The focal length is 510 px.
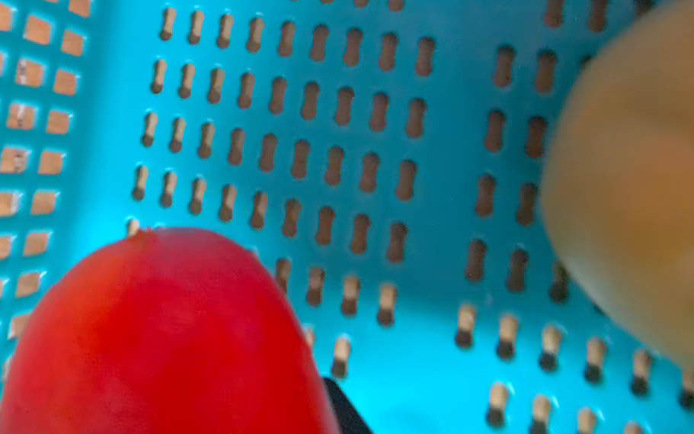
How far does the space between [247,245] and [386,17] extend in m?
0.069

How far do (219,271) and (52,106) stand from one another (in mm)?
80

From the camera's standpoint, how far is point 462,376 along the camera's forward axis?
0.150 m

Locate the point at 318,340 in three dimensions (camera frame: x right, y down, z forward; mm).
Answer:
(-9, 30, 149)

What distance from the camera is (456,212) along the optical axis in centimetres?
14.6

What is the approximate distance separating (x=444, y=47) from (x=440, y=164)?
2.8cm

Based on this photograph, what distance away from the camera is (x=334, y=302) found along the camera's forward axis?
0.485ft

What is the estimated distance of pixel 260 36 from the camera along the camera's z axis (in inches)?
5.61

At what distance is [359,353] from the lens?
14.9 cm

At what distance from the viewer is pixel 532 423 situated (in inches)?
6.06

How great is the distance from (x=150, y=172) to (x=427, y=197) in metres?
0.075

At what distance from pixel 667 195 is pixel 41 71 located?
0.129 m

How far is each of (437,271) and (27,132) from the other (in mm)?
110

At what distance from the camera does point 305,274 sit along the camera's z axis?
14.7cm

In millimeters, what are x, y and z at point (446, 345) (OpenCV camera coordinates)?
(21, 28, 149)

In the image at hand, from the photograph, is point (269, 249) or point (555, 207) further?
point (269, 249)

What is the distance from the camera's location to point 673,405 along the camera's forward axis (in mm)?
152

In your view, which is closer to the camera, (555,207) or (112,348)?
(112,348)

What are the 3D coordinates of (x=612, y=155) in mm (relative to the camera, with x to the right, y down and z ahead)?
(44, -12, 110)

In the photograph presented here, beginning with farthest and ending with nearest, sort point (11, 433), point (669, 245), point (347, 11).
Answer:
point (347, 11) → point (669, 245) → point (11, 433)

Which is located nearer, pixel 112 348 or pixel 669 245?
pixel 112 348

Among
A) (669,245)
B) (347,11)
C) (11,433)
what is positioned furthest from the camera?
(347,11)

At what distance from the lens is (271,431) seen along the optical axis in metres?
0.071
